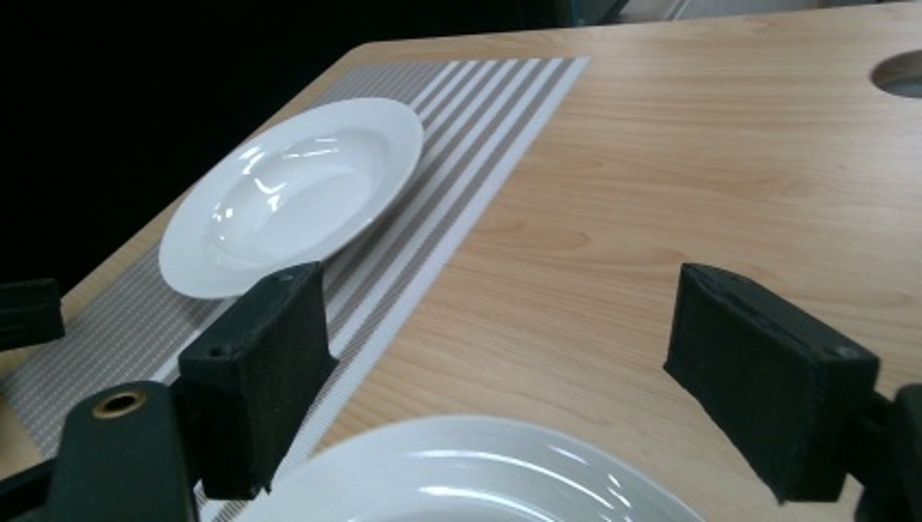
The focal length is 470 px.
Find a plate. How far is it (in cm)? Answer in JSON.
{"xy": [303, 188], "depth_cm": 39.3}
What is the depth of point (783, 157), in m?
0.253
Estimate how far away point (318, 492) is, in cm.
16.2
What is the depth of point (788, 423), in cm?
6.5
